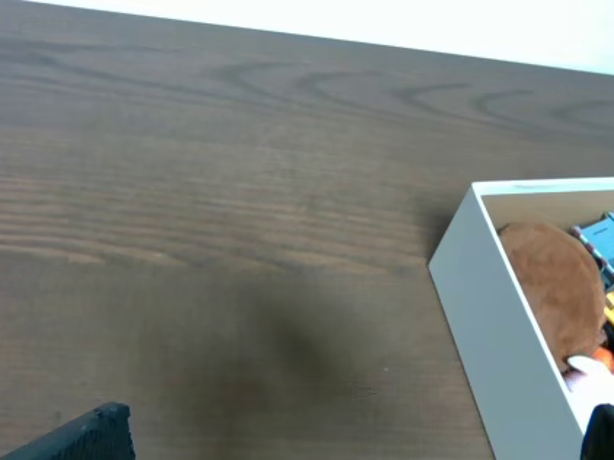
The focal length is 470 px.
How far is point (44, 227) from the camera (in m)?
0.361
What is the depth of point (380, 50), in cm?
58.1
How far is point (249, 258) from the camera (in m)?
0.376
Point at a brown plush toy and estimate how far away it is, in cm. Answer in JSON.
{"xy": [553, 262], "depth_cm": 32.0}
